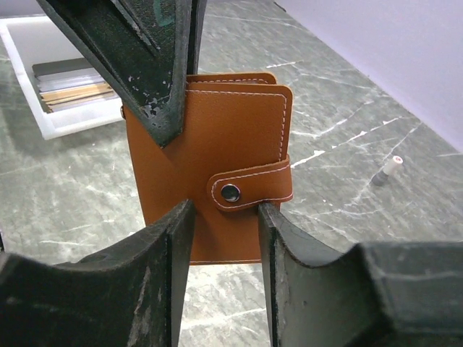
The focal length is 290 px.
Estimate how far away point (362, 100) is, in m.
0.583
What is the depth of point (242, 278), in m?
0.312
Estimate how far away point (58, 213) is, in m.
0.314
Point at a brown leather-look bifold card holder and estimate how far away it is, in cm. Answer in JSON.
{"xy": [227, 163], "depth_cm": 13.3}
